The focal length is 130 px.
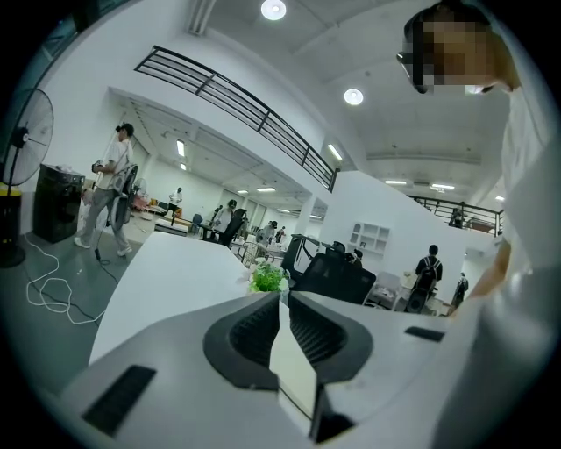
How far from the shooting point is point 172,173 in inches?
186.98

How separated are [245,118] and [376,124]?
4829mm

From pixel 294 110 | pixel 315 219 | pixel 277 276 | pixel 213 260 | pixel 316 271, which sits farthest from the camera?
pixel 315 219

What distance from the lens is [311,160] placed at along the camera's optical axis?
3940mm

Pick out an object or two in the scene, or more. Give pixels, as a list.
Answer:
- floor fan [22, 141]

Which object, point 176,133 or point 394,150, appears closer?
point 176,133

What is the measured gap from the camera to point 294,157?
138.56 inches

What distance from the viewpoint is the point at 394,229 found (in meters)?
2.639

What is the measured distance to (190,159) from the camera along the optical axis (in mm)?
4157

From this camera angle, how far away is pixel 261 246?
3.229m

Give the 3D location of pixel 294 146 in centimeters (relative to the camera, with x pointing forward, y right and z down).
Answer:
(323.2, 32.5, -210.1)

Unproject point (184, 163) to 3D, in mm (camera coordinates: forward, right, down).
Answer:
(4535, -4108, -2560)

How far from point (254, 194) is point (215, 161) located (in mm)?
2183

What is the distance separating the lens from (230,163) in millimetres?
3824

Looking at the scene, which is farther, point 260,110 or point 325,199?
point 325,199

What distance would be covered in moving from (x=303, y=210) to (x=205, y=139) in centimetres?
332.6

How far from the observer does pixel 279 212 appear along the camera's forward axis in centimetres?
685.2

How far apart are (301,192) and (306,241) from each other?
2104 mm
